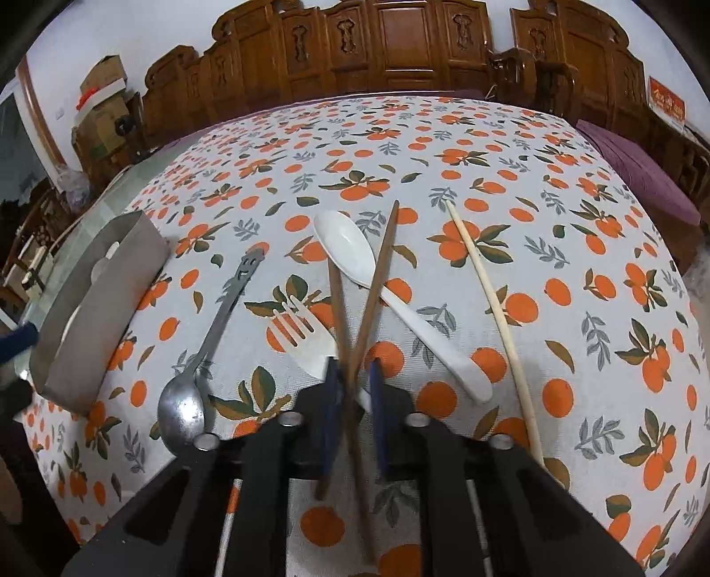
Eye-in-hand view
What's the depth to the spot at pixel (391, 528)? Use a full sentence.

From the lens, the spot at pixel (391, 528) is about 0.088 meters away.

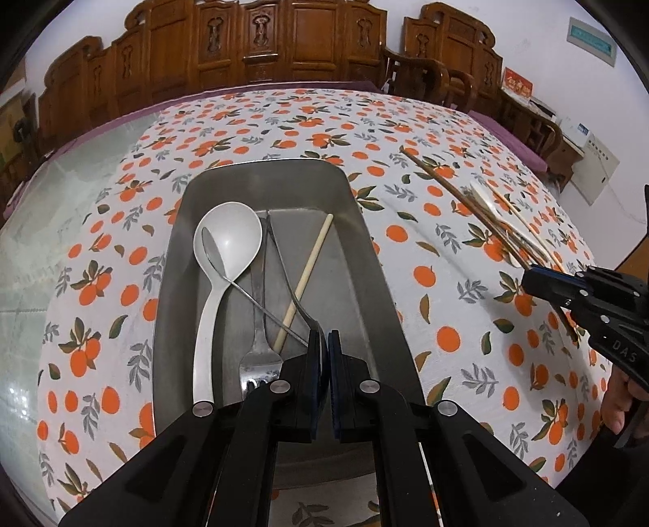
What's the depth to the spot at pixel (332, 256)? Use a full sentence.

From the lens, the spot at pixel (332, 256) is about 0.197 meters away.

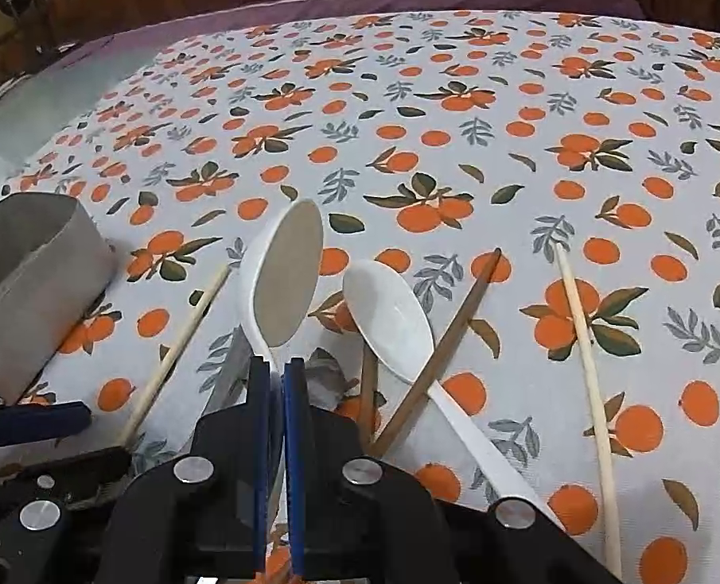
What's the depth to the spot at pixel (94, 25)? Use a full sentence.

From the lens, the spot at pixel (94, 25) is about 1.496 meters away.

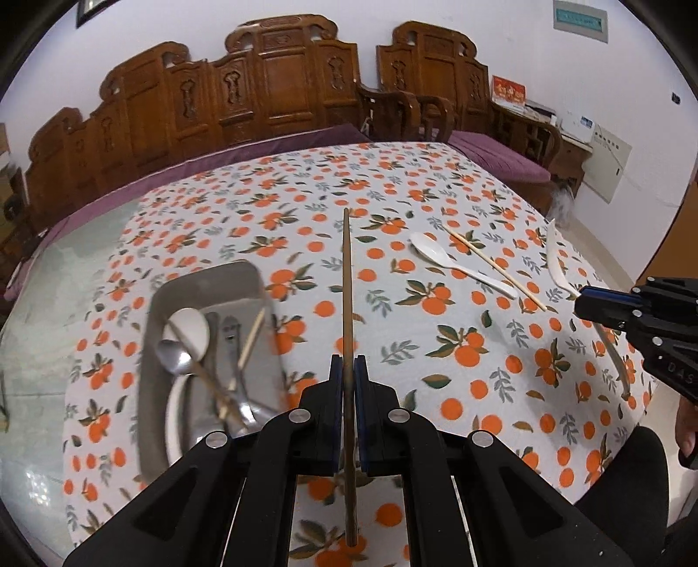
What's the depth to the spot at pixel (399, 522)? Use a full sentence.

From the lens, the spot at pixel (399, 522) is about 0.147 meters away.

